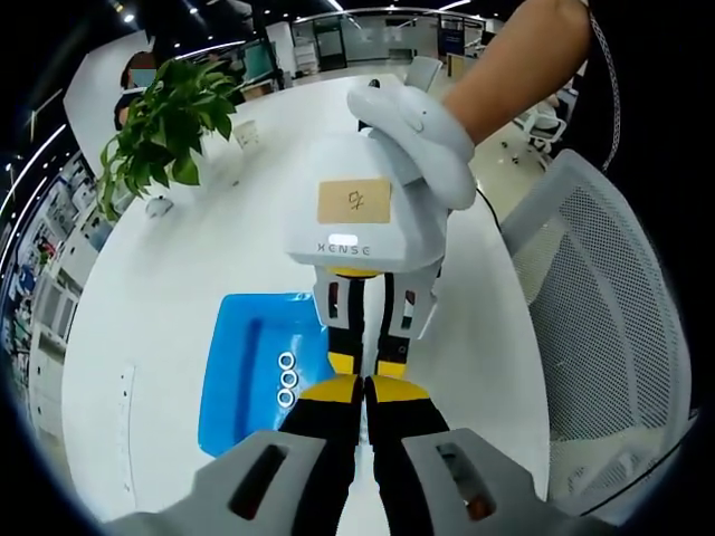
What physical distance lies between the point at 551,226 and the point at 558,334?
0.15 meters

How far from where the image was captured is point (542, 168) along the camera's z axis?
1582 mm

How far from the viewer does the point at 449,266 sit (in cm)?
27.2

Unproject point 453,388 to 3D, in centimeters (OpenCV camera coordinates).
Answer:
(8.7, 11.4, 19.4)

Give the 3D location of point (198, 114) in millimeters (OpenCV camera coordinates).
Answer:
(-304, -286, 286)

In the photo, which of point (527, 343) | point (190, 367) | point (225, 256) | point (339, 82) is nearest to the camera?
point (527, 343)

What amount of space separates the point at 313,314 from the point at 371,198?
176 mm

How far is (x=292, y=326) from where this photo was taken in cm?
24.6

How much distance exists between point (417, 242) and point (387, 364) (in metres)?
0.12

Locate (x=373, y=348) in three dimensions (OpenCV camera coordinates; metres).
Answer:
(0.011, 0.080, 0.227)

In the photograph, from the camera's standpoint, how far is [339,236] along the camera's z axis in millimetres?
79

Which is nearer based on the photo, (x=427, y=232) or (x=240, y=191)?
(x=427, y=232)

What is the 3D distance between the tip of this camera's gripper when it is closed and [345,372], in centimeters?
6.1

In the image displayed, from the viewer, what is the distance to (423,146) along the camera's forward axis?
0.07 m

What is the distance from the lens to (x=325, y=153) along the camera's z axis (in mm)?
82

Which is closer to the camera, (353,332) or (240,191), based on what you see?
(353,332)

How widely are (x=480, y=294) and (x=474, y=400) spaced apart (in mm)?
120

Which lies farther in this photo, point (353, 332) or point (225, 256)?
point (225, 256)

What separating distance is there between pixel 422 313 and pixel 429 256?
0.234ft

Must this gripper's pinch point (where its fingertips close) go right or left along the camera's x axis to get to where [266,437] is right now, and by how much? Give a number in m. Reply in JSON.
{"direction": "left", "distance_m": 0.032}

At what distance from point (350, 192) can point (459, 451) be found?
0.09 meters

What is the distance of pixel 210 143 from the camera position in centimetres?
70.2

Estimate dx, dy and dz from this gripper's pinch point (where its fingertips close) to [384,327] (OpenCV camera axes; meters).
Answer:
(0.012, -0.017, 0.047)

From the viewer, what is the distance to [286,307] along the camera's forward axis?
0.733 ft

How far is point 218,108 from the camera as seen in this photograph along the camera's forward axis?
315 millimetres

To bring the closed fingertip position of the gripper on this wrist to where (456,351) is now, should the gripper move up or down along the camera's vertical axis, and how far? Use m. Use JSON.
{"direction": "down", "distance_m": 0.025}

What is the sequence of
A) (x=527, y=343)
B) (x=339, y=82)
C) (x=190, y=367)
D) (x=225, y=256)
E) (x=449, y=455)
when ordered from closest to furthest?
(x=449, y=455), (x=527, y=343), (x=190, y=367), (x=225, y=256), (x=339, y=82)
